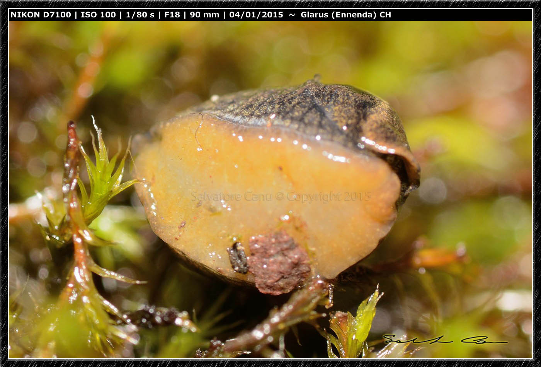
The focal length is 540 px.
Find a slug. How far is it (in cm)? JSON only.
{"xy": [277, 181], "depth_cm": 2.8}
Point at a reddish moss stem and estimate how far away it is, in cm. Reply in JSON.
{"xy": [74, 215], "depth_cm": 3.0}
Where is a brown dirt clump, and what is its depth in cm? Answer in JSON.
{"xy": [277, 263], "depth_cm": 2.8}
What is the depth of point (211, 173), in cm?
3.0
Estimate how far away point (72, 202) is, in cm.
3.0
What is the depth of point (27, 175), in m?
0.04
